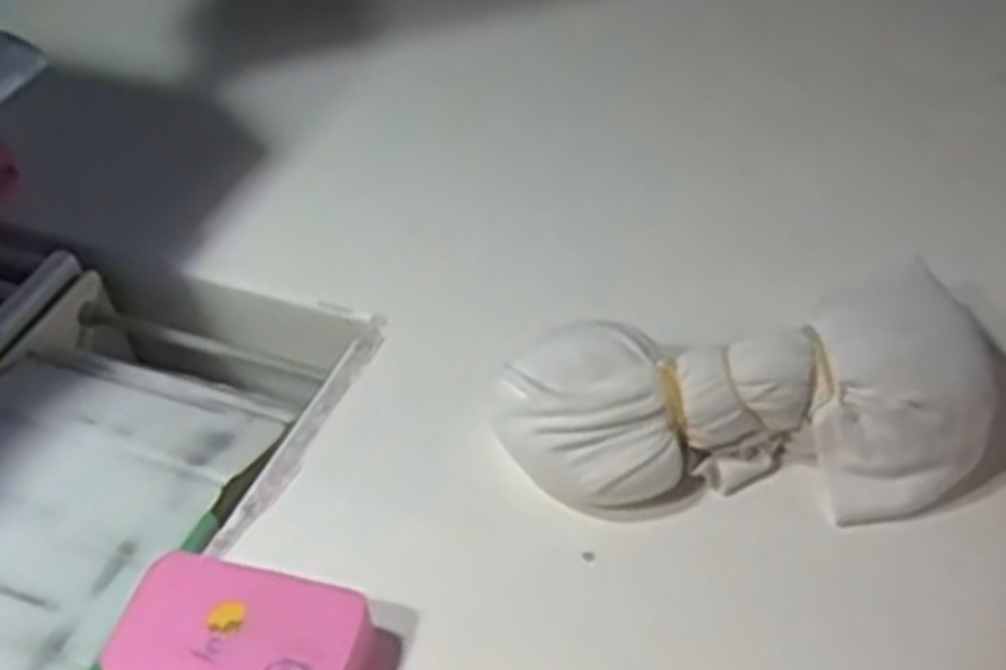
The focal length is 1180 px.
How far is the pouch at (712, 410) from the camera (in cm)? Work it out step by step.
Edges: (513, 461), (994, 371)
True size ≈ 16.6 cm
Size in pixels = √((994 - 513)² + (461 - 371)²) = 489 px
Distance = focal length · true size / size in pixels = 1180 · 16.6 / 489 = 40.1 cm
